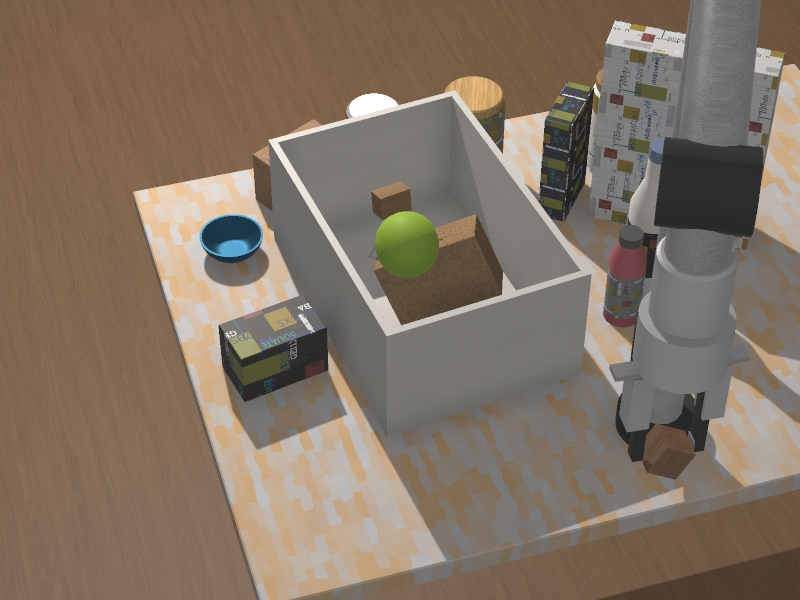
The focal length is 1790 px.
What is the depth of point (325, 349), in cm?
217.7
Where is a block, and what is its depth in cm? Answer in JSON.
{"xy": [391, 200], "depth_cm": 222.0}
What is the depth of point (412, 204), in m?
2.425
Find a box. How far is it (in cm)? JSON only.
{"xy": [449, 275], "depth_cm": 219.3}
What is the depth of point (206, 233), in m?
2.354
